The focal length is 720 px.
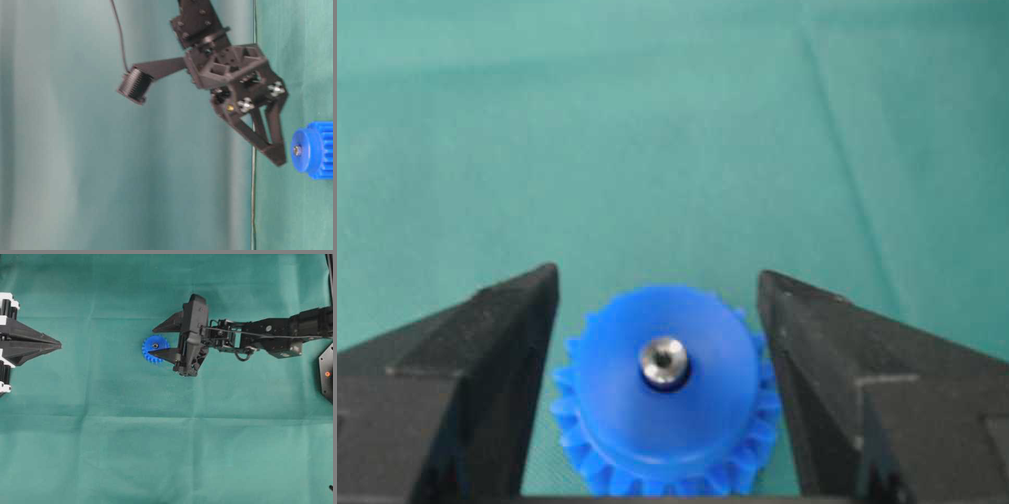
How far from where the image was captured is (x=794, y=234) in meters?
0.259

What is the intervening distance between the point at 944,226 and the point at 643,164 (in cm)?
11.3

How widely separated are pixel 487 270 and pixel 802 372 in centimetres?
15.3

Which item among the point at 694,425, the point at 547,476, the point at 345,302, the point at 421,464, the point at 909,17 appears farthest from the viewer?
the point at 909,17

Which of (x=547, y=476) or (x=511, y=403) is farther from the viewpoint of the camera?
(x=547, y=476)

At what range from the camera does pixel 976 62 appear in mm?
299

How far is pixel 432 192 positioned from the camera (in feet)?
0.886

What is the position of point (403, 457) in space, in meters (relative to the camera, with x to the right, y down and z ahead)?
(-0.030, 0.023, 0.080)

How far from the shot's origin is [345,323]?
0.243 metres

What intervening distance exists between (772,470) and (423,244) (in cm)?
14.4

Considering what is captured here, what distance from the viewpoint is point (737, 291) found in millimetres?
247

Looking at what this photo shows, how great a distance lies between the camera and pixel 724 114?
0.943 feet

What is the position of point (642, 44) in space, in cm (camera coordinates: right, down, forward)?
(-1.3, -8.9, 30.7)

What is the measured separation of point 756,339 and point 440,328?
10.5 centimetres

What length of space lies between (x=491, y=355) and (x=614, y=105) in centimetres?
19.8

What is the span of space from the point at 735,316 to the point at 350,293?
13.9cm

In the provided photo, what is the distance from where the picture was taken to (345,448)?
79 millimetres

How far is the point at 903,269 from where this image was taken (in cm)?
25.1

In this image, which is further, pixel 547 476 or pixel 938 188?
pixel 938 188

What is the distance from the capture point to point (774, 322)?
15.3 cm

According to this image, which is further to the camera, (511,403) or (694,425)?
(694,425)

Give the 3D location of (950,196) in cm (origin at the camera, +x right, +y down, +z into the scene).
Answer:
(10.2, -2.0, 26.6)

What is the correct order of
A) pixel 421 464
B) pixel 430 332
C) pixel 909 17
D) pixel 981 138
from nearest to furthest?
1. pixel 421 464
2. pixel 430 332
3. pixel 981 138
4. pixel 909 17
